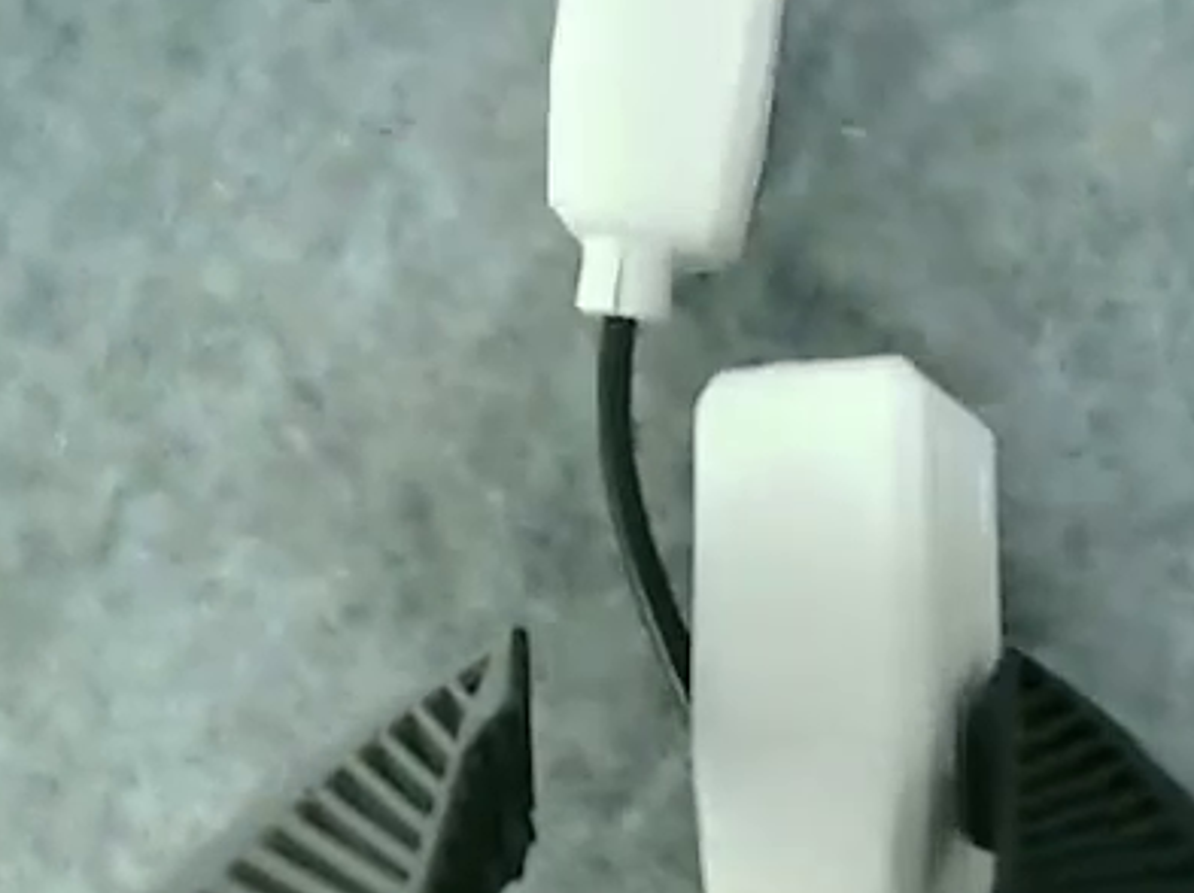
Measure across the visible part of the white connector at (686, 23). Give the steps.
Actual size ≈ 2.2 cm
Endpoints: (559, 7), (776, 35)
Apparent size = √((776 - 559)² + (35 - 7)²) = 219 px
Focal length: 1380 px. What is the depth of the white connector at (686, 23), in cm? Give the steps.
Distance from the camera = focal length × actual size / apparent size = 1380 × 2.2 / 219 = 13.9 cm
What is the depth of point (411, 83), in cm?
16.8
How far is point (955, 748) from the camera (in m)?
0.13
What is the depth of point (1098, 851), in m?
0.10
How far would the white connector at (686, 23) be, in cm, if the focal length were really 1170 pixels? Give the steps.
Distance from the camera = focal length × actual size / apparent size = 1170 × 2.2 / 219 = 11.8 cm
